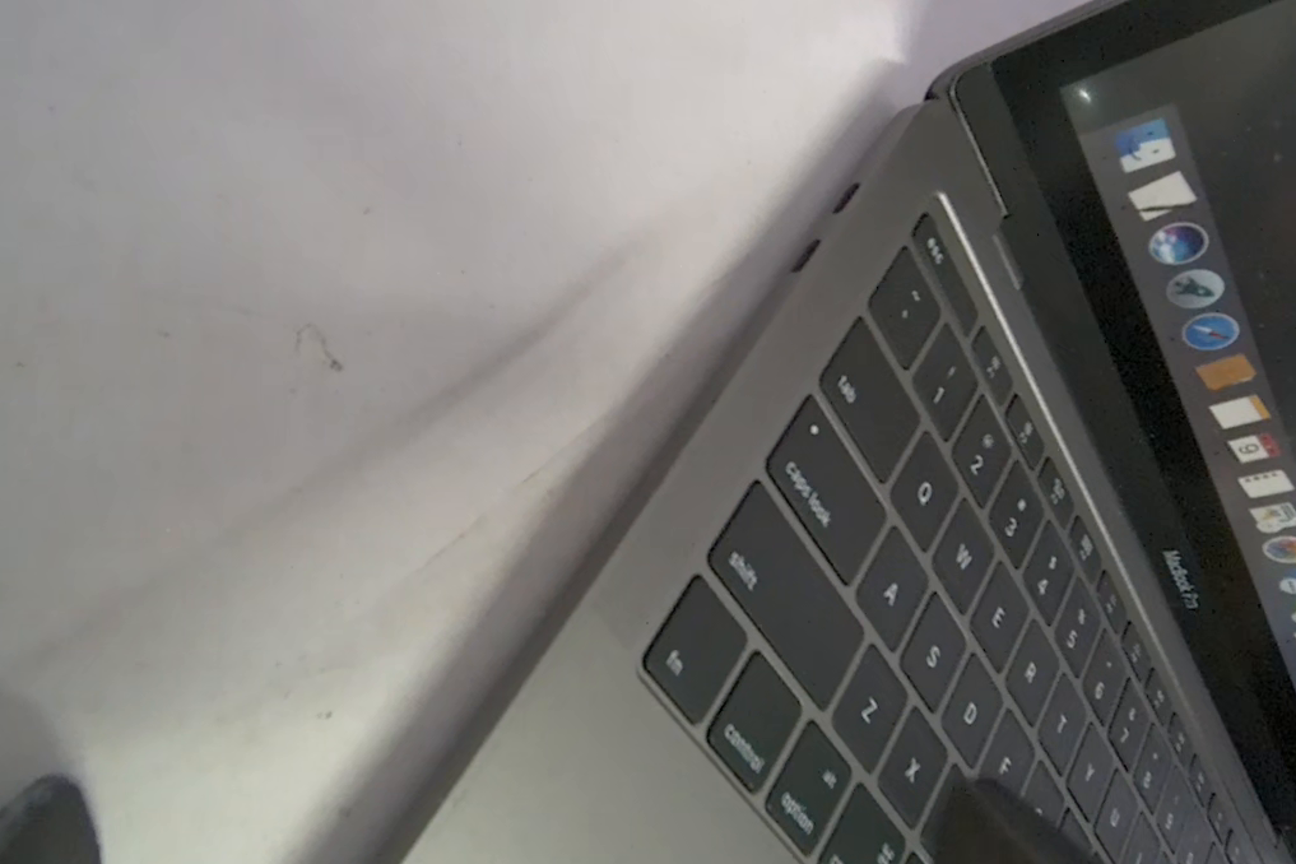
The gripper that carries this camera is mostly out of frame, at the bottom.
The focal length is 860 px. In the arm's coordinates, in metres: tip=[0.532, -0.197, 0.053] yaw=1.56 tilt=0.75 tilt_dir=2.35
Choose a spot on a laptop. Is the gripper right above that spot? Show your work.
Laptop: pixel (1206, 489)
Where the gripper would land: (416, 739)
Offset right in the image ≈ 0.202 m
Offset up in the image ≈ 0.020 m
Image right, in the arm's axes = (cos(yaw), sin(yaw)) = (cos(1.56), sin(1.56)) = (0.011, 1.000)
Image up, in the arm's axes = (-sin(yaw), cos(yaw)) = (-1.000, 0.011)
Move = offset right × image right + offset up × image up = 0.202 × (0.011, 1.000) + 0.020 × (-1.000, 0.011) = (-0.018, 0.202) m
Goal = tip + move = (0.532, -0.197) + (-0.018, 0.202) = (0.514, 0.005) m
Distance to move = √((-0.018)² + 0.202²) = 0.203 m
Lined up (within 0.02 m)? 0.203 ≥ 0.02, so no
